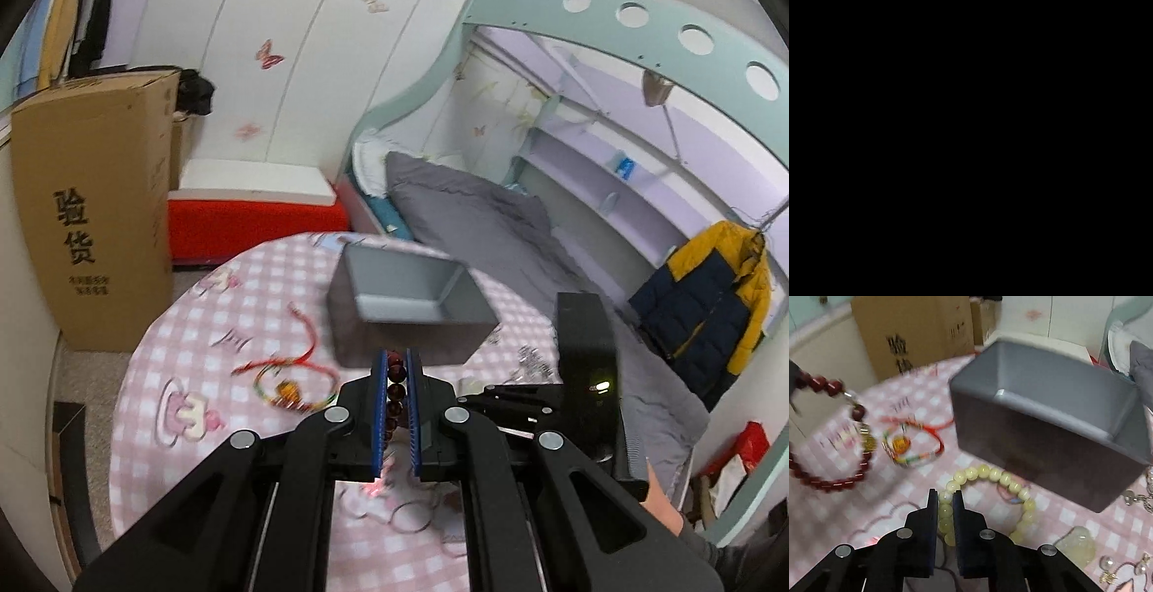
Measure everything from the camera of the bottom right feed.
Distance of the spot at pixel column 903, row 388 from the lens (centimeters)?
24
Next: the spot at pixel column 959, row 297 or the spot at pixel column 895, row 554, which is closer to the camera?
spot at pixel column 895, row 554
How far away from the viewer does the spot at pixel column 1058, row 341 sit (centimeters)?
107
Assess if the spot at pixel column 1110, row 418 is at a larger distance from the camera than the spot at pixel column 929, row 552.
yes
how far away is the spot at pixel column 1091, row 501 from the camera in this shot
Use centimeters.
12
